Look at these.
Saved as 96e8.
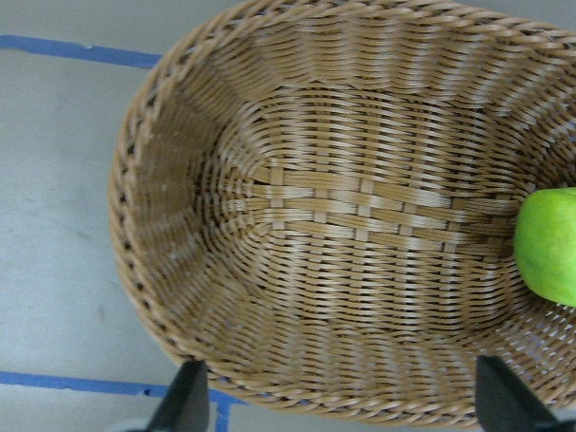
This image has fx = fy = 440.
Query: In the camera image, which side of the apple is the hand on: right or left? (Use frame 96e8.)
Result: Left
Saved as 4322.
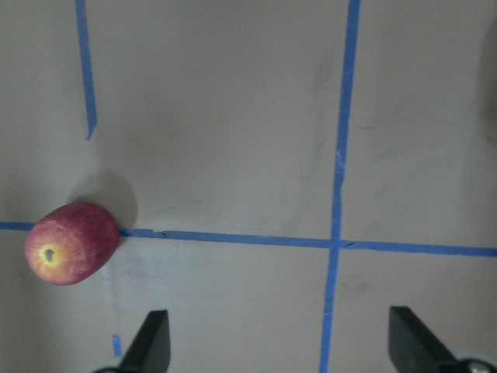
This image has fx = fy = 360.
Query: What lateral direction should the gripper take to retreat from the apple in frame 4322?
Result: Right
